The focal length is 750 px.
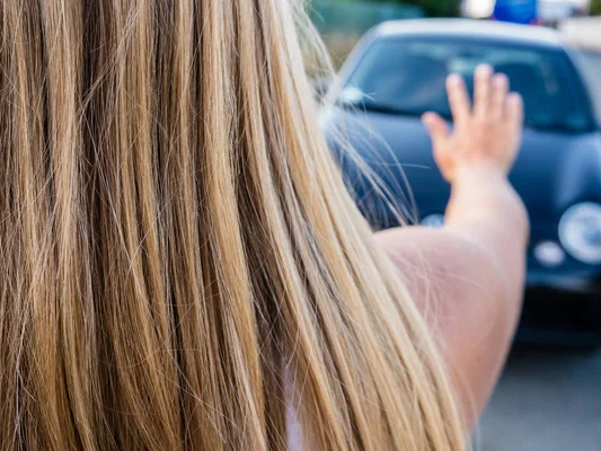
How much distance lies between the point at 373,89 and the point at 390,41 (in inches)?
20.6

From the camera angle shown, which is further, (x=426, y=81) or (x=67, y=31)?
(x=426, y=81)

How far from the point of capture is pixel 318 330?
0.76 meters

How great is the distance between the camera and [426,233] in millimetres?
1029

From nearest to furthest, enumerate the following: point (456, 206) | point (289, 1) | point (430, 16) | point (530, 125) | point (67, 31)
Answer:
point (67, 31) → point (289, 1) → point (456, 206) → point (530, 125) → point (430, 16)

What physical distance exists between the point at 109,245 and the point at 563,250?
271 cm

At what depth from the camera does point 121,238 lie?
68 centimetres

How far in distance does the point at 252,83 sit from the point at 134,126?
12 cm

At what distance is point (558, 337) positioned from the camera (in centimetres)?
317

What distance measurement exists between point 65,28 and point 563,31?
156ft

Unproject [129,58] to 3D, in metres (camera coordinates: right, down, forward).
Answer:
(-0.15, -0.15, 0.66)

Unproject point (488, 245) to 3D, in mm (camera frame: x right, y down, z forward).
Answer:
(282, 30, 1119)

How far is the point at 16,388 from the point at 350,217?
1.24 ft

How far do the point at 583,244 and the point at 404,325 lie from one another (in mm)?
2484

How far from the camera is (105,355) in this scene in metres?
0.70

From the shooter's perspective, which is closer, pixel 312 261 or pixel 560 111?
pixel 312 261

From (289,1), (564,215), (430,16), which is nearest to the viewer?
(289,1)

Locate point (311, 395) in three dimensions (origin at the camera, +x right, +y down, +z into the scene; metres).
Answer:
(0.01, 0.17, 0.76)

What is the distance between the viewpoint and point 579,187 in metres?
3.26

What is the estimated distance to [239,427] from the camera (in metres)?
0.73

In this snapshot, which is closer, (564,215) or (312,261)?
(312,261)

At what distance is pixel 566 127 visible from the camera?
4.00 meters

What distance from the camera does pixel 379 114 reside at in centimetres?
403
